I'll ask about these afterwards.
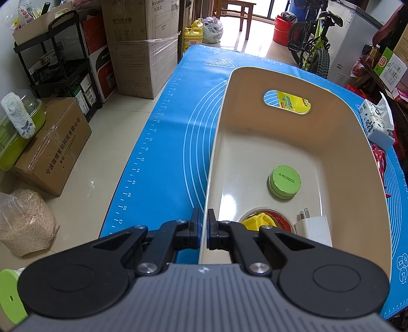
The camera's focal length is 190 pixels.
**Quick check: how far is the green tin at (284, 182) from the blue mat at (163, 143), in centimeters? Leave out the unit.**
19.4

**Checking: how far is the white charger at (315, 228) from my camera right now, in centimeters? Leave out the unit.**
20.3

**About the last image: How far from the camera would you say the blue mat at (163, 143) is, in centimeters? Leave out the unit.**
29.7

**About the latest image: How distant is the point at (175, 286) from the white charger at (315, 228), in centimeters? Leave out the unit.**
21.7

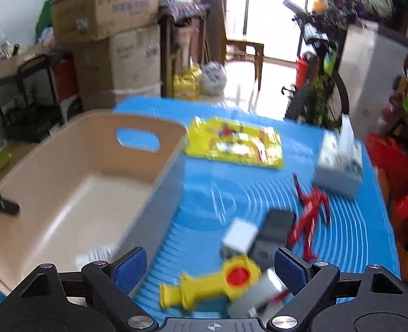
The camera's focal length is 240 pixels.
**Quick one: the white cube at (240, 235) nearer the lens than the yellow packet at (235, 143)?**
Yes.

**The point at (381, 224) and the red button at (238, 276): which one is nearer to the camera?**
red button at (238, 276)

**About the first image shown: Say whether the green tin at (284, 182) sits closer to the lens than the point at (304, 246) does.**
No.

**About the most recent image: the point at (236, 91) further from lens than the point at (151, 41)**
Yes.

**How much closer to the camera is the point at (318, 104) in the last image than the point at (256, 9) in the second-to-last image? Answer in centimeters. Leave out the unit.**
124.8

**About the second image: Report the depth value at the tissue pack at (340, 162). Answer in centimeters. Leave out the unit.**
38.9

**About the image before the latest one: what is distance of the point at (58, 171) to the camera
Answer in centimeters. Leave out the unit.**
62.7

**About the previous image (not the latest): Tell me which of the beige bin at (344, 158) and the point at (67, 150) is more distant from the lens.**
point at (67, 150)

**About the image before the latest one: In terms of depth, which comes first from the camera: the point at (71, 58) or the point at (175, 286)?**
point at (175, 286)

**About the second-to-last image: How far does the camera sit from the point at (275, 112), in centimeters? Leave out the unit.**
28.1

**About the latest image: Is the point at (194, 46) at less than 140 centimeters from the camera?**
No.

